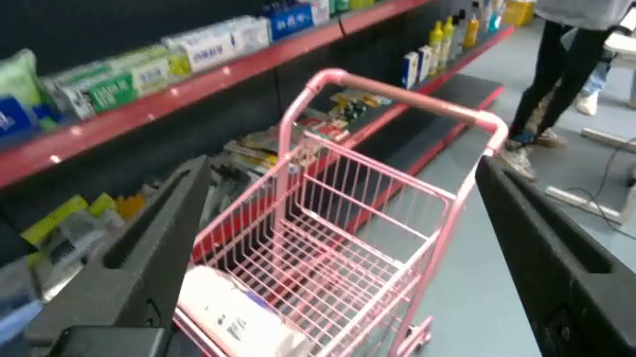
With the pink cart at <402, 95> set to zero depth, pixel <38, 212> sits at 125 millimetres.
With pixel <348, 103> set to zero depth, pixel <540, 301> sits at -1347 millimetres.
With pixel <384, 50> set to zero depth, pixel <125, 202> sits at -701 millimetres.
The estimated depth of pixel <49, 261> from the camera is 812 millimetres.
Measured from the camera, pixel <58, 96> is 580 millimetres away.
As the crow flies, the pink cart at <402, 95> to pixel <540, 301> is 681 millimetres.
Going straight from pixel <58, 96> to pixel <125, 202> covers 428 millimetres.
